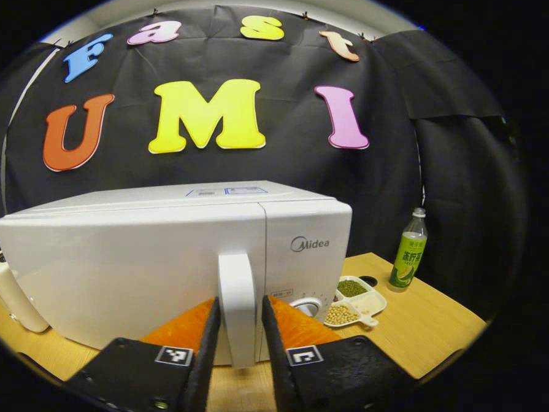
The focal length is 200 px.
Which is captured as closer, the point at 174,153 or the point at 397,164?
the point at 174,153

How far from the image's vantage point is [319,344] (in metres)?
0.071

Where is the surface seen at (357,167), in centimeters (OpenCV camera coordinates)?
(30.7, -16.0, 65.9)

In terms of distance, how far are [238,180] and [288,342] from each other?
546mm

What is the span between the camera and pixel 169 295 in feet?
0.416

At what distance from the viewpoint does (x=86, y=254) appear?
0.099 m

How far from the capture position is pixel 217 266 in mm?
133

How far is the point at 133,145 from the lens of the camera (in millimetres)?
455

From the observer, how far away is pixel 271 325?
0.101 meters

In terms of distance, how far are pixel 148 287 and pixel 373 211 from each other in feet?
2.457

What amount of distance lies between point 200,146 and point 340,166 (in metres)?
0.463

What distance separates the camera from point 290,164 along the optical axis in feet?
2.009

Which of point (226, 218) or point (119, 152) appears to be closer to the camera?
point (226, 218)

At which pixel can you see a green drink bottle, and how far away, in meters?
(408, 258), 0.336 meters

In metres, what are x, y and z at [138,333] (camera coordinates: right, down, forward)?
(-0.132, 0.149, 0.122)

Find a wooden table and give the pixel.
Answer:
(437, 325)

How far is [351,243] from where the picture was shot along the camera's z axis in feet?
2.248

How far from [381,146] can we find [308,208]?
0.716 meters

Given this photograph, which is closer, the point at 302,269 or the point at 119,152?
the point at 302,269
